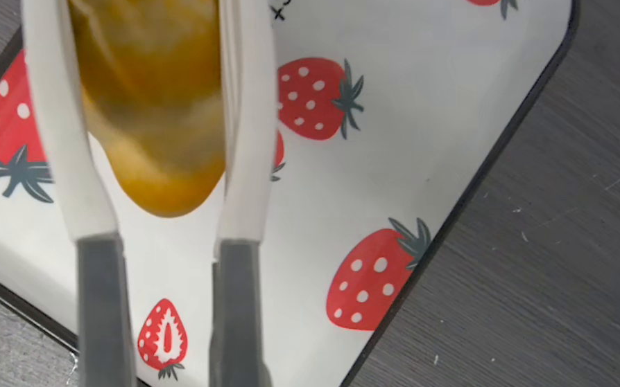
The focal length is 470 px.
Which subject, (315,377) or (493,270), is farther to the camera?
(493,270)

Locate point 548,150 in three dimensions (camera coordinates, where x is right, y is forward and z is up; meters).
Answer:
(0.151, 0.371, 0.025)

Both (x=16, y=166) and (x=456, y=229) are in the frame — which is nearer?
(x=16, y=166)

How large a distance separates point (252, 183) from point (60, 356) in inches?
9.08

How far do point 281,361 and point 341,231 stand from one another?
0.09 m

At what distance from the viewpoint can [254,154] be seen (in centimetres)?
8.0

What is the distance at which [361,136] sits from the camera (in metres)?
0.31

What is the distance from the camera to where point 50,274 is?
0.766 ft

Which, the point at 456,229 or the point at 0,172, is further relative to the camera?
the point at 456,229

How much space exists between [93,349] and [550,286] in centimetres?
36.7

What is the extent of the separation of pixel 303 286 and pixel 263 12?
22.8 centimetres

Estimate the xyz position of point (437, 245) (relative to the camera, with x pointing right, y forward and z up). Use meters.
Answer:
(0.074, 0.323, -0.032)

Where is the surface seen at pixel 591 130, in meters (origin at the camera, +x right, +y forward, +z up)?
(0.180, 0.384, 0.038)

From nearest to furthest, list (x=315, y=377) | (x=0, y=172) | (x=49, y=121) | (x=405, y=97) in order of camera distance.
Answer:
(x=49, y=121) → (x=0, y=172) → (x=315, y=377) → (x=405, y=97)

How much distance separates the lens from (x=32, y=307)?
0.734ft

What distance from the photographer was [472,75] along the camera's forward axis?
0.34m

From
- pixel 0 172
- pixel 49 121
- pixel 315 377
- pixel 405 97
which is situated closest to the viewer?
pixel 49 121

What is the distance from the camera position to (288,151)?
11.50 inches

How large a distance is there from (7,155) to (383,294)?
0.24 meters

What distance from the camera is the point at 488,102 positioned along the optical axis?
0.34 metres

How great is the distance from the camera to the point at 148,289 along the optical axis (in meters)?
0.26

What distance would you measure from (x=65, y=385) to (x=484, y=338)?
0.912 feet

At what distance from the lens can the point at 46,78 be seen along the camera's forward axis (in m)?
0.07
